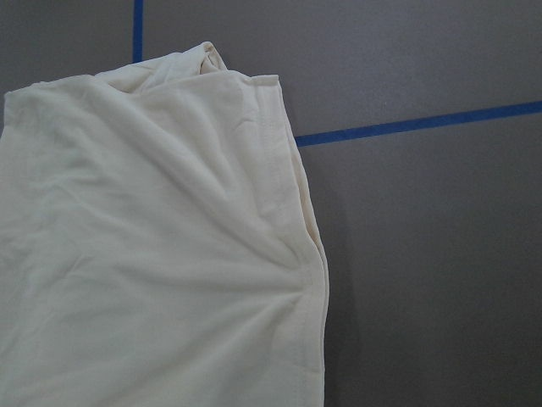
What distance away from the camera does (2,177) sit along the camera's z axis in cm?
35.5

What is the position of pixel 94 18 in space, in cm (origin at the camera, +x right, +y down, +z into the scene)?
(-18.9, -19.5, 41.5)

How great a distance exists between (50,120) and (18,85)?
8.4 centimetres

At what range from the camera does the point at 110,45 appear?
0.400m

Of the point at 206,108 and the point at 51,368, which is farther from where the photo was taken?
the point at 206,108

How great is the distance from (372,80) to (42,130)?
302 mm

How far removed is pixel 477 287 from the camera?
0.909 feet

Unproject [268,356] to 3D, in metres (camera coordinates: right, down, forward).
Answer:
(-0.003, 0.109, 0.277)

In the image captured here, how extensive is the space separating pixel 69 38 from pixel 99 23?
35 mm

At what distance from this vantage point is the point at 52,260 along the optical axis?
12.38 inches

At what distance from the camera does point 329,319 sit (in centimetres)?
28.3

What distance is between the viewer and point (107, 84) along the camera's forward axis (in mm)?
356

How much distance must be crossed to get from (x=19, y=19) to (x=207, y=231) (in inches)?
13.42

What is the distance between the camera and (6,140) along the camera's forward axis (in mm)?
377

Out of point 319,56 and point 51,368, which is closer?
point 51,368

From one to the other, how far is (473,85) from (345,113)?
10.9 centimetres

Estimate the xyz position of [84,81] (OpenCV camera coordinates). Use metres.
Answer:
(-0.167, -0.107, 0.349)

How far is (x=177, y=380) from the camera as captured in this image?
274 mm

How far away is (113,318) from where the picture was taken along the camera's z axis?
290 mm

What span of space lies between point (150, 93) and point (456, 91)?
269 mm

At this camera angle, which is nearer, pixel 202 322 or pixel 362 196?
pixel 202 322
